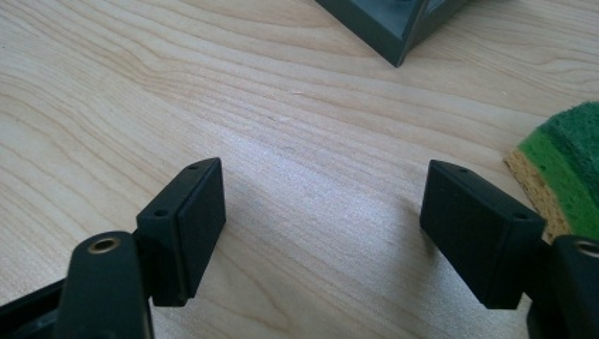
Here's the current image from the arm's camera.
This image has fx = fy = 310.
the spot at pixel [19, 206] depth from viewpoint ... 10.7 cm
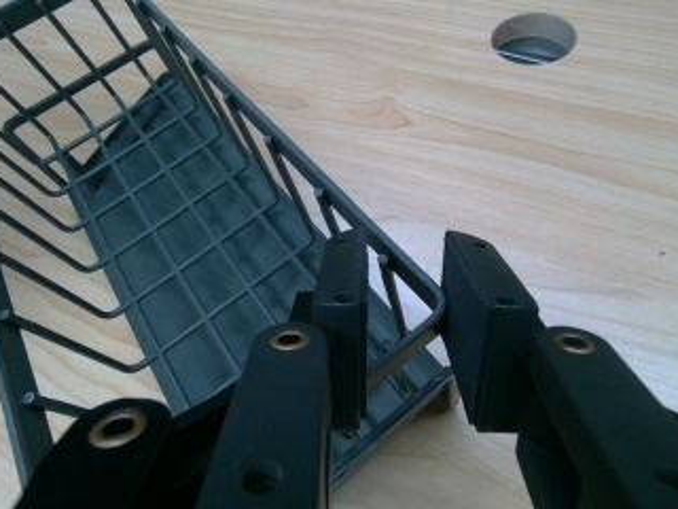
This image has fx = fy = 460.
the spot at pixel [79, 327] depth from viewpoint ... 24.1 cm
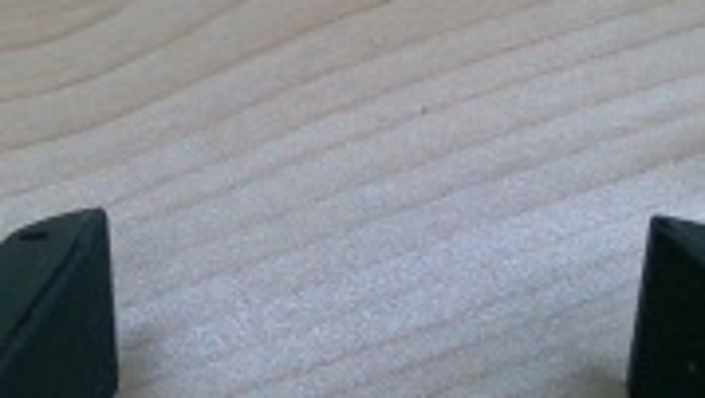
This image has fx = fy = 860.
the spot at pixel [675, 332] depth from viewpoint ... 8.5 cm
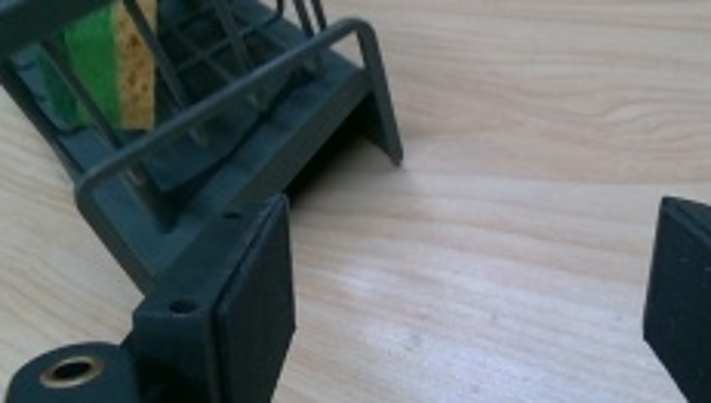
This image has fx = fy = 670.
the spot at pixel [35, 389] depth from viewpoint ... 6.5 cm
